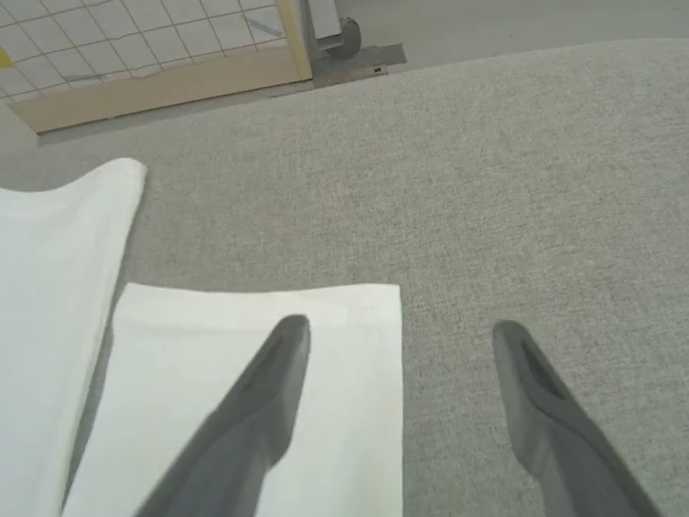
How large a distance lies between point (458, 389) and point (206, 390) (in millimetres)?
88

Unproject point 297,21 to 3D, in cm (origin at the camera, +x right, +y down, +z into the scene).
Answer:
(-6.7, -35.1, 72.1)

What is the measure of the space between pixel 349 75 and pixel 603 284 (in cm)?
70.2

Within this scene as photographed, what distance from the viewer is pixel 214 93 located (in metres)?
0.806

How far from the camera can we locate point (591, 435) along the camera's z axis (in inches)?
2.75

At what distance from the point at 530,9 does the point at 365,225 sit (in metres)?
0.801

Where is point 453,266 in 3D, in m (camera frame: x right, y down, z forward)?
(0.042, 0.003, 0.177)

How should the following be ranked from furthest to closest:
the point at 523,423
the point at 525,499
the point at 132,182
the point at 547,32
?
the point at 547,32
the point at 132,182
the point at 525,499
the point at 523,423

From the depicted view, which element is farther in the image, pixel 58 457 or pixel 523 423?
pixel 58 457

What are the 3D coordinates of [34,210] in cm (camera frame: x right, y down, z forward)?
(-14.1, -2.2, 22.6)

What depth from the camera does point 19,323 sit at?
19.3 cm

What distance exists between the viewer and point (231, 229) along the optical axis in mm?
205

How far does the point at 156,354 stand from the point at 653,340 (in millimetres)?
178

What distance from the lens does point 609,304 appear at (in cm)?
16.0

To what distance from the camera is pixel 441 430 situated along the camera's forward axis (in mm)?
146

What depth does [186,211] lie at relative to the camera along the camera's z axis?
0.216 metres

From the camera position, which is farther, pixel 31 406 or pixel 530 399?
pixel 31 406

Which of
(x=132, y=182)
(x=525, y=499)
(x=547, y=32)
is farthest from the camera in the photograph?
(x=547, y=32)

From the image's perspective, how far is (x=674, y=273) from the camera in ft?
0.535

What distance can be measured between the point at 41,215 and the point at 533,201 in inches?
8.62

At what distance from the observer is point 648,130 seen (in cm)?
20.3

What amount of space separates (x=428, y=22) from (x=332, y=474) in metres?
0.854

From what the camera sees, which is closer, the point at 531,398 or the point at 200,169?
the point at 531,398
